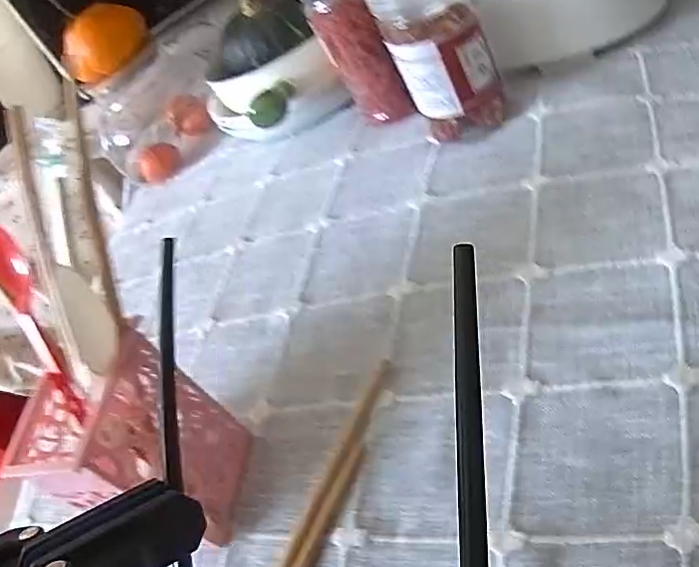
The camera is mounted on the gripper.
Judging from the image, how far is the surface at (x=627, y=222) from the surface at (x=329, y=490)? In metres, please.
0.200m
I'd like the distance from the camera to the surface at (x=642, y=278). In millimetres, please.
266mm
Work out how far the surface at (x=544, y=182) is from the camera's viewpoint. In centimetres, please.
34.1cm
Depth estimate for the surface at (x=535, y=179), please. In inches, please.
13.6in
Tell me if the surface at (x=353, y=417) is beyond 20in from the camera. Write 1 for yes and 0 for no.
0
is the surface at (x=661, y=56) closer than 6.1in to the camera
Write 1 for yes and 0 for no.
0
